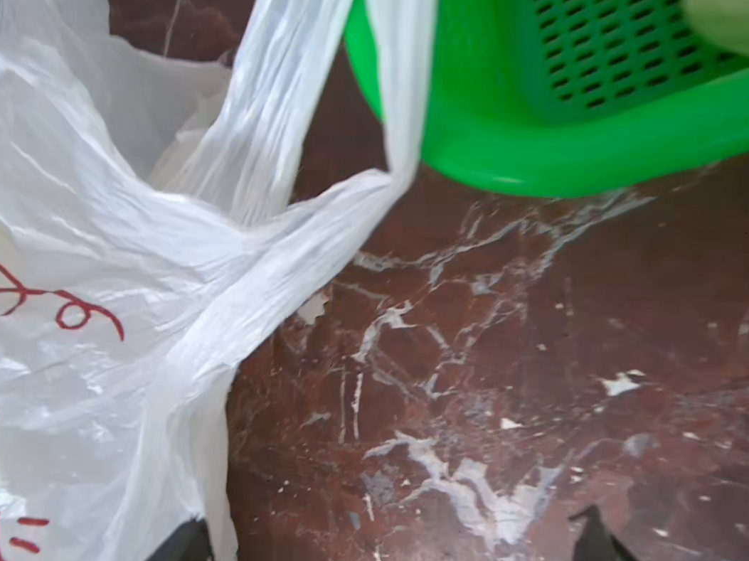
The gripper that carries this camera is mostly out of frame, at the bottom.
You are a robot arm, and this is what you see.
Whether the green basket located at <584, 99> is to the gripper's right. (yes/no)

yes

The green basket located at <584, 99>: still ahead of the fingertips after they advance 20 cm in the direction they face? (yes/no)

no

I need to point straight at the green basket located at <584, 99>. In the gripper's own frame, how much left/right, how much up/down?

right 8.3 cm / up 5.7 cm

